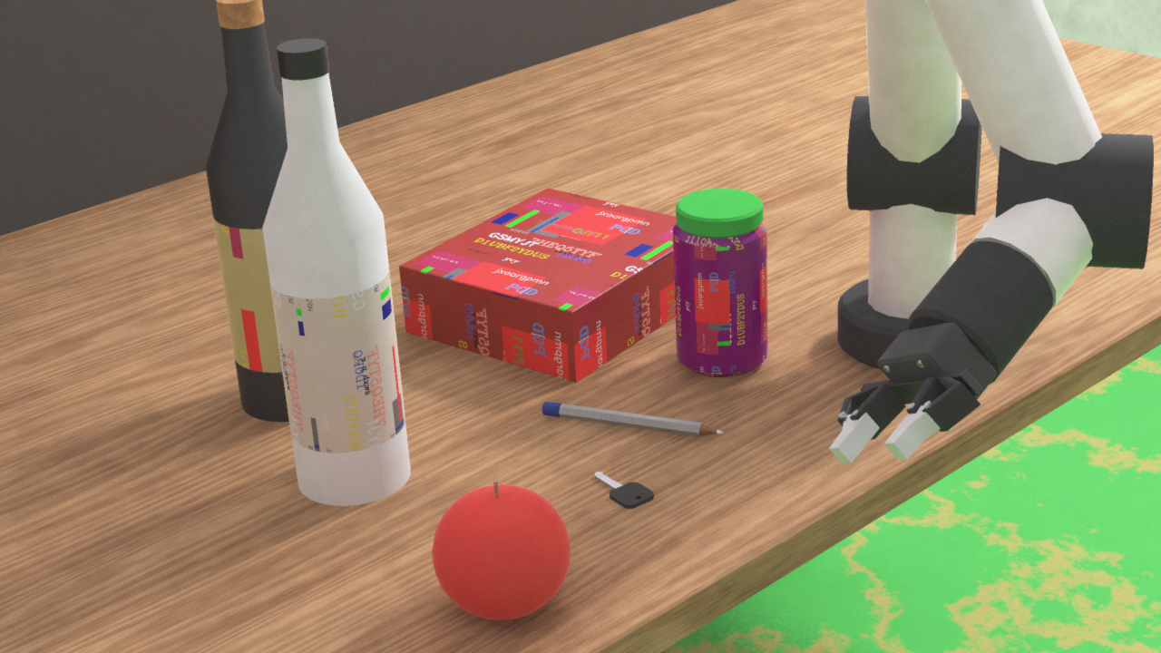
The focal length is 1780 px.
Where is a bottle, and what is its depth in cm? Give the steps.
Location: (332, 301)
Opposite edges: (297, 39), (361, 503)
Apparent size = sqrt((361 - 297)**2 + (503 - 39)**2) = 468 px
Actual size ~ 30.6 cm
Depth = focal length * actual size / apparent size = 1780 * 30.6 / 468 = 116.4 cm
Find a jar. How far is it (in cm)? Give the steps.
Location: (720, 282)
Opposite edges: (719, 189), (721, 376)
Apparent size = sqrt((721 - 719)**2 + (376 - 189)**2) = 187 px
Actual size ~ 13.7 cm
Depth = focal length * actual size / apparent size = 1780 * 13.7 / 187 = 130.4 cm
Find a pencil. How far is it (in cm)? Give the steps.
Location: (628, 419)
Opposite edges: (542, 407), (722, 432)
Apparent size = sqrt((722 - 542)**2 + (432 - 407)**2) = 182 px
Actual size ~ 13.1 cm
Depth = focal length * actual size / apparent size = 1780 * 13.1 / 182 = 128.1 cm
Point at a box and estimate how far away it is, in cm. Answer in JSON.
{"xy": [547, 284], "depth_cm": 133.3}
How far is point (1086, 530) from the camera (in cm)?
268.0
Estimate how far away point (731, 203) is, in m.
1.277
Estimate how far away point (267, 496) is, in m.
1.187
